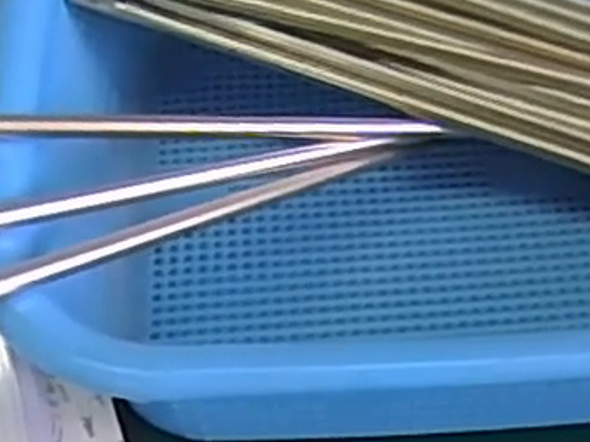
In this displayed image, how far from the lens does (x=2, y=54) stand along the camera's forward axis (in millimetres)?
296

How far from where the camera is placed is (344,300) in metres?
0.34

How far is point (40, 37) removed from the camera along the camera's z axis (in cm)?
30.7

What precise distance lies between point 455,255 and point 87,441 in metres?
0.12

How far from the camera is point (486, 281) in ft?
1.12

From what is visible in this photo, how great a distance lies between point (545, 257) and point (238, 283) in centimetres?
9.4

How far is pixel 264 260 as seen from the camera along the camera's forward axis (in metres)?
0.34

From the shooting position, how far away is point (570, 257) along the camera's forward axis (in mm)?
336

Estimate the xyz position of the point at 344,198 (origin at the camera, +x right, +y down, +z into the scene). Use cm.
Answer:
(1.6, -0.7, 33.9)

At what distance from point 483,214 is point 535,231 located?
0.055 feet

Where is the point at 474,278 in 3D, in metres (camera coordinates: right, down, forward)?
(0.056, 0.018, 0.341)

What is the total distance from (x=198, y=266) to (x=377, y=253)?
0.05 meters

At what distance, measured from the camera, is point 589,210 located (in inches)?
13.20

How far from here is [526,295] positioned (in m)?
0.34

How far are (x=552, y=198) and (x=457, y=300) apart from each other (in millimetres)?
43

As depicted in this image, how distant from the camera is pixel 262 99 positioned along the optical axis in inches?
13.71

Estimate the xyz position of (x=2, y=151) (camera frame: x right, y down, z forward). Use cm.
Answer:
(-7.0, -1.7, 27.9)
